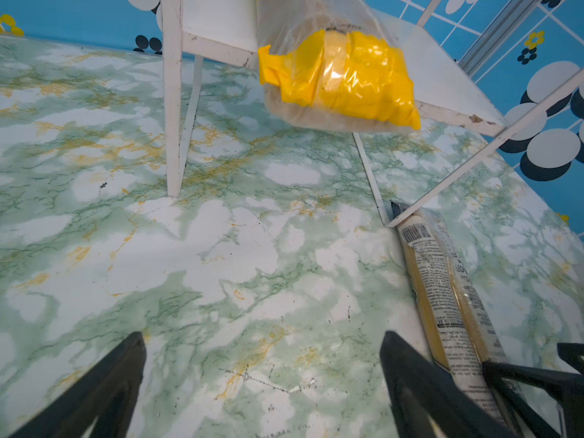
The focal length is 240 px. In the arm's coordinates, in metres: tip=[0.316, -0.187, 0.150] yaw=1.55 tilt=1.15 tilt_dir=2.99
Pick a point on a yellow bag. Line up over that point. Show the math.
Yellow bag: at (344, 75)
Spot straight below the gripper: (214, 379)
Error right in the picture ≈ 0.022 m
Error up in the picture ≈ 0.089 m
Picture right, in the arm's axes = (cos(yaw), sin(yaw)) = (cos(1.55), sin(1.55)) = (0.021, 1.000)
Picture up, in the arm's axes = (-sin(yaw), cos(yaw)) = (-1.000, 0.021)
Move = error right * picture right + error up * picture up = 0.022 * (0.021, 1.000) + 0.089 * (-1.000, 0.021) = (-0.089, 0.024) m
New position = tip + move = (0.316, -0.187) + (-0.089, 0.024) = (0.227, -0.163) m
Length of the move = sqrt((-0.089)^2 + 0.024^2) = 0.092 m
Lined up before the move (within 0.02 m)? 0.092 >= 0.02, so no
